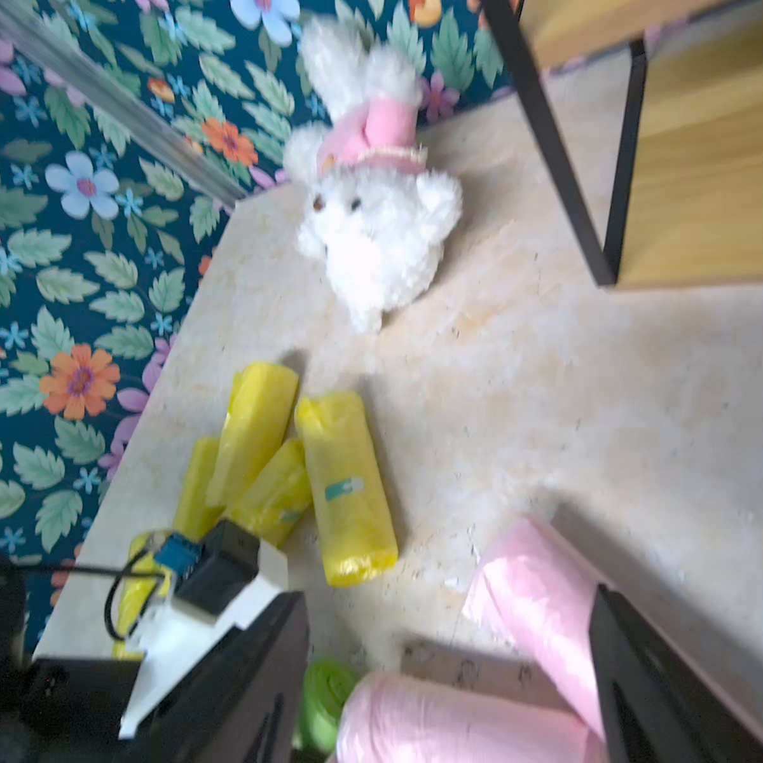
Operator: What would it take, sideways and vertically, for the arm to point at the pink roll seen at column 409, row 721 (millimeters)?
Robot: 19 millimetres left / 160 millimetres down
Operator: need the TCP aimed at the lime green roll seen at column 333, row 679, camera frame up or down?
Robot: Down
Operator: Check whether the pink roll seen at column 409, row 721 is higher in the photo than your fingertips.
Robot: No
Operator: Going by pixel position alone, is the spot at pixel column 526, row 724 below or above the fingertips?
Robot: Below
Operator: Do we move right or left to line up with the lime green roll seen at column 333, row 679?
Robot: Left
